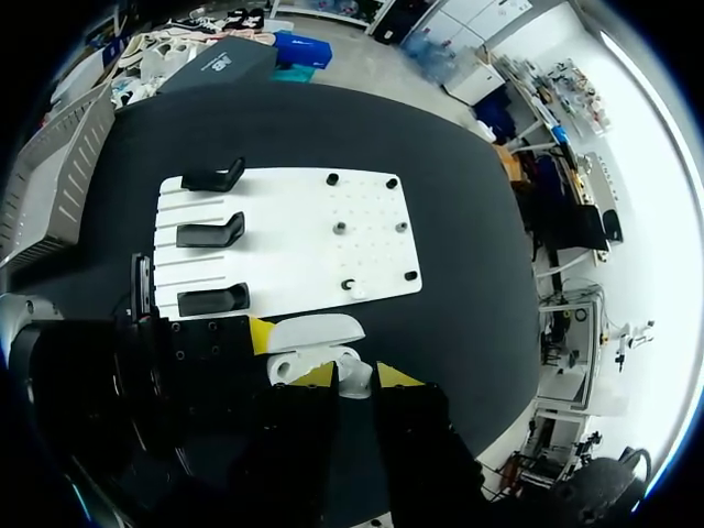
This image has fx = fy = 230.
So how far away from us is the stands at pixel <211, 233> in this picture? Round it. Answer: approx. 17 cm
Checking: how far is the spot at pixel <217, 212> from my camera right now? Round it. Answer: approx. 20 cm
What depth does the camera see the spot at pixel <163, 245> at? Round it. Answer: approx. 17 cm
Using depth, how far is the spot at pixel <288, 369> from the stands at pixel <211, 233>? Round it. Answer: approx. 14 cm
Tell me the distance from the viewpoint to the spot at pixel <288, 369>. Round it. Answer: approx. 11 cm
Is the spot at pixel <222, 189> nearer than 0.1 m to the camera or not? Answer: no
